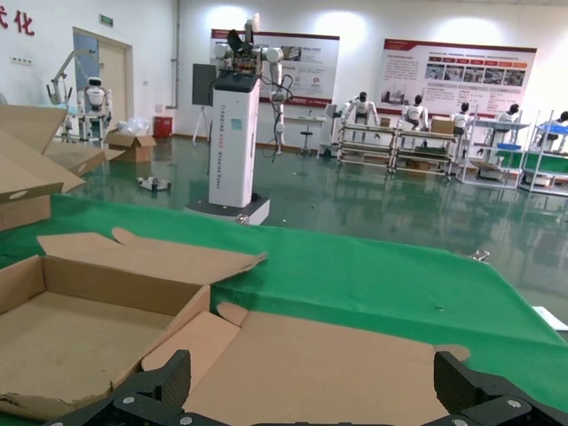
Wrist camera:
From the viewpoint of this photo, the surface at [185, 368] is 0.14 m away.
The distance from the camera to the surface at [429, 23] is 5.87 m.
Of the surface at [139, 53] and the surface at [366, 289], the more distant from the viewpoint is the surface at [139, 53].
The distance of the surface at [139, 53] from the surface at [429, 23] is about 5.07 m.
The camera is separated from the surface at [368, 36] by 6.09 m.
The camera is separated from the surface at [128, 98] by 6.15 m.
